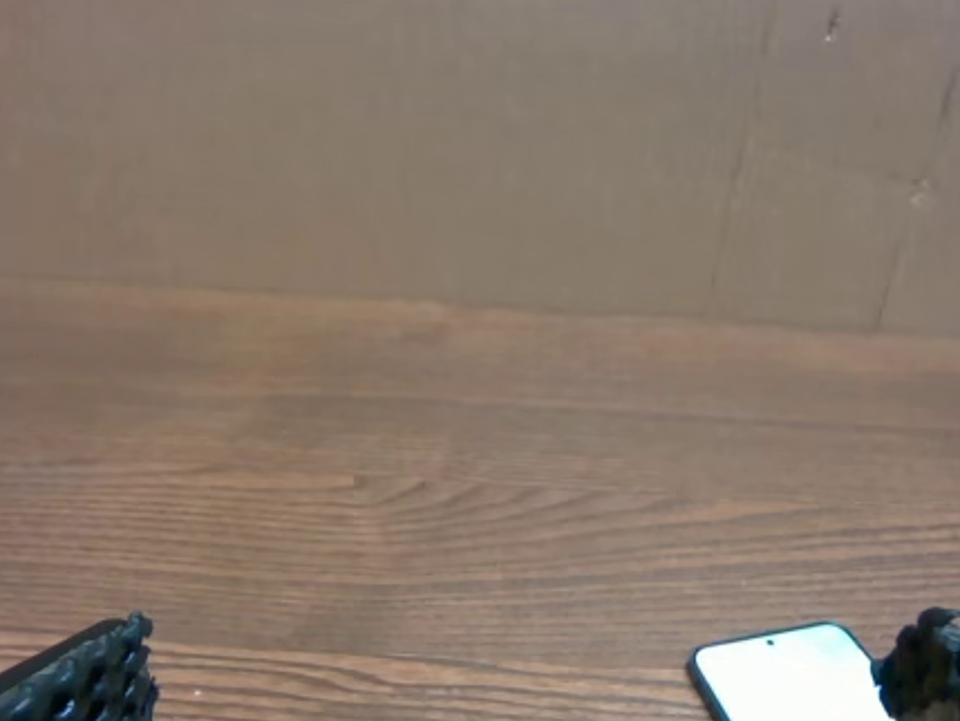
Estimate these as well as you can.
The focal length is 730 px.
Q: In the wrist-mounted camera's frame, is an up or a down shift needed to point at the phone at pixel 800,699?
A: down
